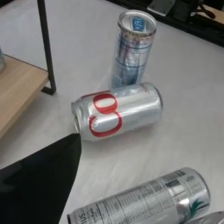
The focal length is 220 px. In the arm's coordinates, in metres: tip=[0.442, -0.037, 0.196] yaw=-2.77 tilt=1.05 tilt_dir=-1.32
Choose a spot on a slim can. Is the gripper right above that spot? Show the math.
Slim can: at (134, 44)
Where the gripper would land: (114, 213)
Offset right in the image ≈ 0.009 m
Offset up in the image ≈ 0.193 m
Image right, in the arm's axes = (cos(yaw), sin(yaw)) = (cos(-2.77), sin(-2.77)) = (-0.932, -0.363)
Image up, in the arm's axes = (-sin(yaw), cos(yaw)) = (0.363, -0.932)
Move = offset right × image right + offset up × image up = 0.009 × (-0.932, -0.363) + 0.193 × (0.363, -0.932) = (0.062, -0.183) m
Target = tip + move = (0.442, -0.037) + (0.062, -0.183) = (0.504, -0.220) m
Length of the move = √(0.062² + (-0.183)²) = 0.193 m
Lined up (within 0.02 m)? 0.193 ≥ 0.02, so no
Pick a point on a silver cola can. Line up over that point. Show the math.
Silver cola can: at (117, 112)
Where the gripper would land: (114, 213)
Offset right in the image ≈ -0.002 m
Offset up in the image ≈ 0.120 m
Image right, in the arm's axes = (cos(yaw), sin(yaw)) = (cos(-2.77), sin(-2.77)) = (-0.932, -0.363)
Image up, in the arm's axes = (-sin(yaw), cos(yaw)) = (0.363, -0.932)
Move = offset right × image right + offset up × image up = -0.002 × (-0.932, -0.363) + 0.120 × (0.363, -0.932) = (0.045, -0.111) m
Target = tip + move = (0.442, -0.037) + (0.045, -0.111) = (0.487, -0.148) m
Length of the move = √(0.045² + (-0.111)²) = 0.120 m
Already lined up (within 0.02 m)? 0.120 ≥ 0.02, so no
